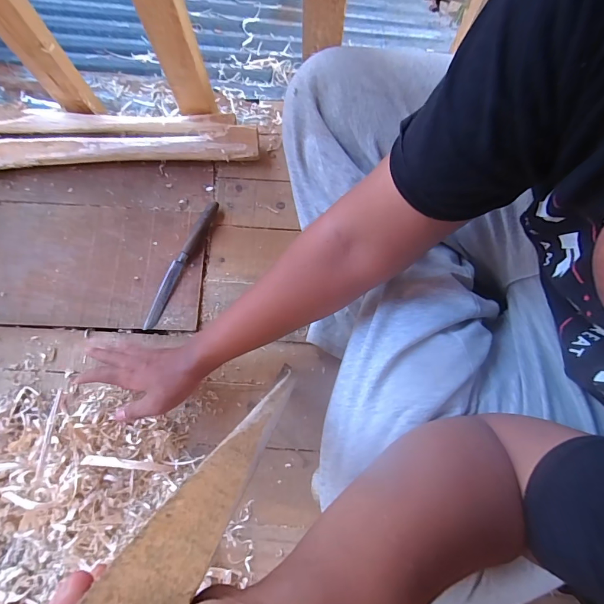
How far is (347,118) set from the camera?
41.9 cm

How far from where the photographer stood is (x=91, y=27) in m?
1.21

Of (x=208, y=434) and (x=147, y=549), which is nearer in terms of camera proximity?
(x=147, y=549)

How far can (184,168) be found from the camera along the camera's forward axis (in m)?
0.60

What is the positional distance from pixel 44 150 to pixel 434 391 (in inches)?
25.27

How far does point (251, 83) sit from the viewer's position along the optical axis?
4.114 ft

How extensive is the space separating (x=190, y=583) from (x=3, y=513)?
0.51 m

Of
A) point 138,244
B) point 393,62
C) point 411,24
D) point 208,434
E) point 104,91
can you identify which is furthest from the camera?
point 411,24

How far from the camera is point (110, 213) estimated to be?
58.4cm

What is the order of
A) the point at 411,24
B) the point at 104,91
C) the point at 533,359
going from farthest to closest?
the point at 411,24
the point at 104,91
the point at 533,359

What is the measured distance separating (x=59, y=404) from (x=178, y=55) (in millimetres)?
501

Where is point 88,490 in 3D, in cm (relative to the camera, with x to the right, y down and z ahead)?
(-27.2, 24.1, 47.8)

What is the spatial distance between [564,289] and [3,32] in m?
0.70

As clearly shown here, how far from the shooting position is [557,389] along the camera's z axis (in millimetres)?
356

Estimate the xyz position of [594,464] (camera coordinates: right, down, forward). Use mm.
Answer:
(180, 99, 230)

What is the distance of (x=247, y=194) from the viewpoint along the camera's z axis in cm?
59.8

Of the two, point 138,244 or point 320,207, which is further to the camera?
point 138,244

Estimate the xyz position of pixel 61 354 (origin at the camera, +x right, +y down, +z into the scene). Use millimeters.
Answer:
(-348, 77, 543)

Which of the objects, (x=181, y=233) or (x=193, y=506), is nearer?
(x=193, y=506)

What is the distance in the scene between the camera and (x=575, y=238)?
0.27m

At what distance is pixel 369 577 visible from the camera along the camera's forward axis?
16.3 centimetres

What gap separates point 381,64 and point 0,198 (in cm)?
59.7

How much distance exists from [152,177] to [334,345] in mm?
393
